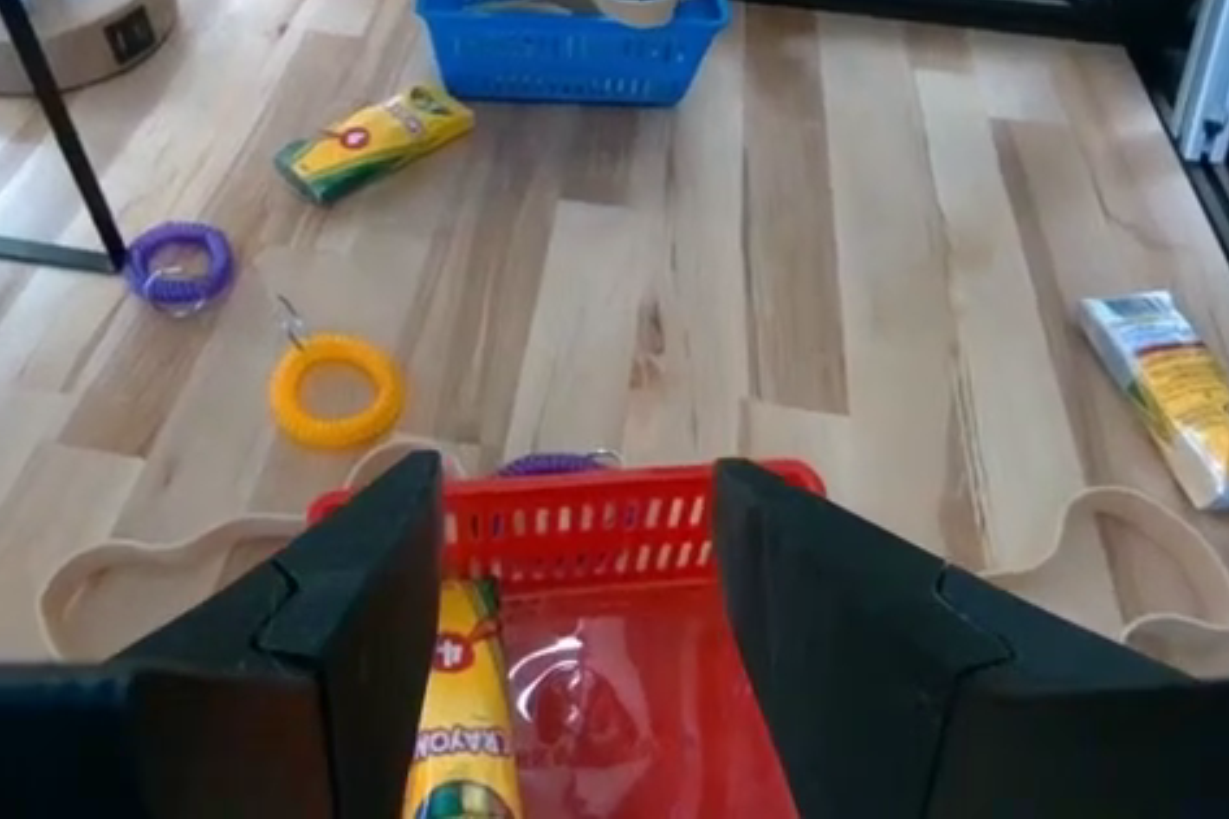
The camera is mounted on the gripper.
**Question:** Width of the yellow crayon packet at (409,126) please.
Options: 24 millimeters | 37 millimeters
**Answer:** 37 millimeters

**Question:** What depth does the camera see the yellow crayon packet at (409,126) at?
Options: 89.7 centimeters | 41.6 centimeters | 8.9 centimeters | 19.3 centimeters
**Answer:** 41.6 centimeters

